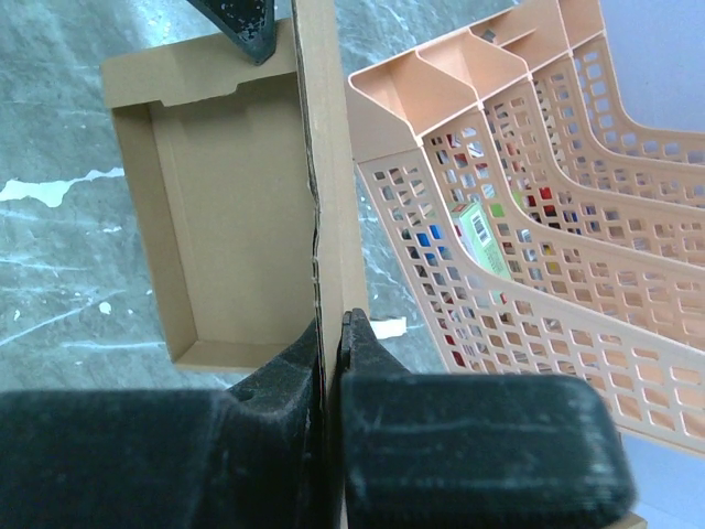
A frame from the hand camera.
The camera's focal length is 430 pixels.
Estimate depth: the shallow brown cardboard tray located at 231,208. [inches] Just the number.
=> 10.5
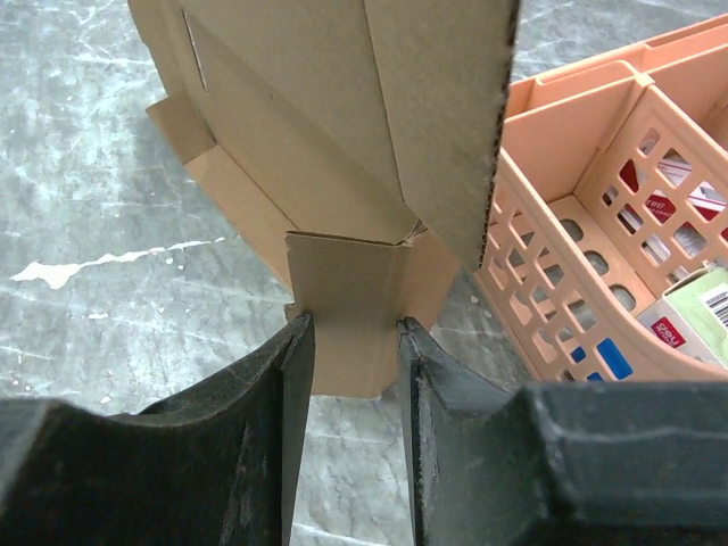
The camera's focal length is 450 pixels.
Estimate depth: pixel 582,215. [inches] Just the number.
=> 10.4
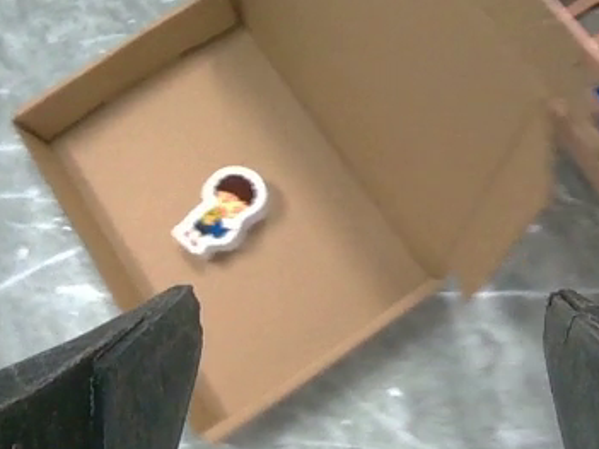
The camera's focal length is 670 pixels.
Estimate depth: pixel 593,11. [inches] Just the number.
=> 14.0
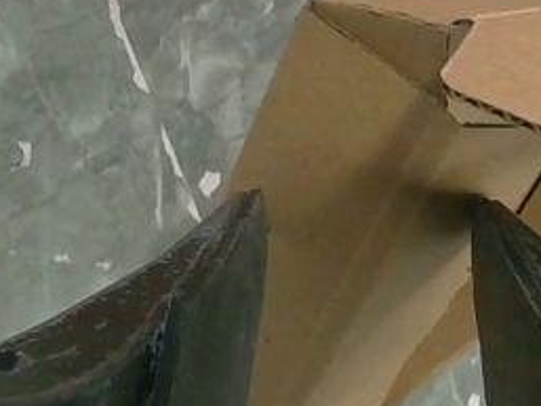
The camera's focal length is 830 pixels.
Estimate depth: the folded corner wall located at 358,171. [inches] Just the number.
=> 5.4
